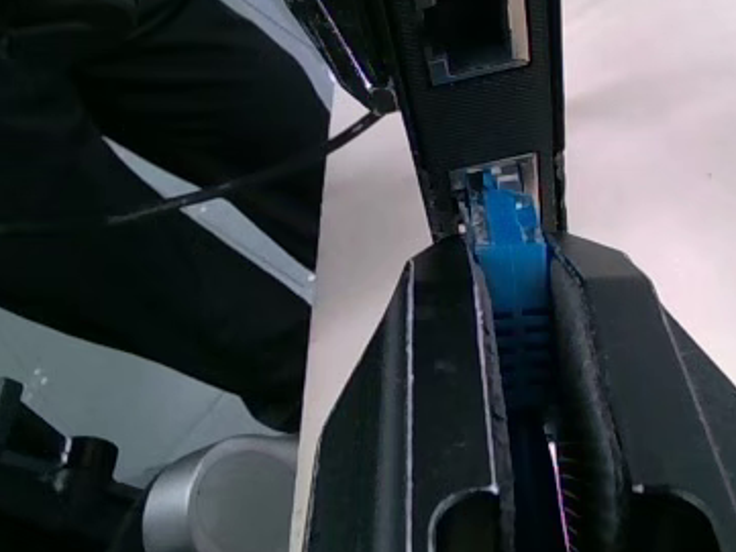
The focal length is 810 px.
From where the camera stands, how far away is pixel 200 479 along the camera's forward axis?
0.414 meters

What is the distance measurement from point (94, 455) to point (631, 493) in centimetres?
47.3

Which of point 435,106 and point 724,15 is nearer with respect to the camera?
point 435,106

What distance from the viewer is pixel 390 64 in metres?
0.091

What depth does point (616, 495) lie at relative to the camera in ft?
0.198

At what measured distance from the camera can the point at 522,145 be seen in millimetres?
96

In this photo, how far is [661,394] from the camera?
0.211ft

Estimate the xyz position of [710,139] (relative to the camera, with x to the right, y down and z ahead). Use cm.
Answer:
(10.9, -4.3, 24.5)

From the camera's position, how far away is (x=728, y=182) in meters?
0.233

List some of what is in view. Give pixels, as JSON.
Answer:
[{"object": "thin bright-blue Ethernet cable", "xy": [510, 294]}]

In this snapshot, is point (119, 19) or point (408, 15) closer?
point (408, 15)

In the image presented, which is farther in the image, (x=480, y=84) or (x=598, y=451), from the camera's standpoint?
(x=480, y=84)

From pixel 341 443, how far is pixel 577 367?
0.022 m

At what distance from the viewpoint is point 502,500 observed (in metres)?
0.059

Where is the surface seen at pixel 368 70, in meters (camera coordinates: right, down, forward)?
(0.000, -0.027, 0.104)

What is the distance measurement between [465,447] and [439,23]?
47 mm

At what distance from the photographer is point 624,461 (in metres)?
0.060

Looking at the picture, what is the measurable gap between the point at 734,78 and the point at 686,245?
0.225 ft
